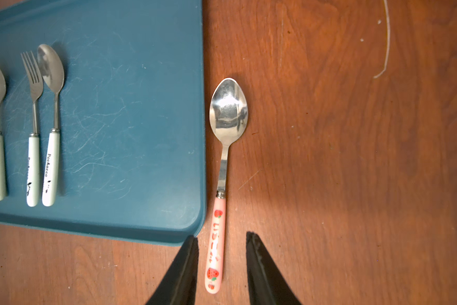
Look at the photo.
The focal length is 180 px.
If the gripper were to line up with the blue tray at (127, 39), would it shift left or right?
Left

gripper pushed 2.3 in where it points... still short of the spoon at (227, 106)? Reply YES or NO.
YES

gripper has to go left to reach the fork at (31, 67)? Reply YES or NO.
YES

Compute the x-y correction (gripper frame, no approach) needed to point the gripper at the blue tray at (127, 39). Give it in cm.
10.6 cm left and 9.9 cm up

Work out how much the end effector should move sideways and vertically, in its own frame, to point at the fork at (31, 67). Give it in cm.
24.7 cm left and 7.2 cm up

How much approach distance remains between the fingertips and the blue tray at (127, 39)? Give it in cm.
15.2 cm

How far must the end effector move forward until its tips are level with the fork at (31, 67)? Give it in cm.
17.5 cm

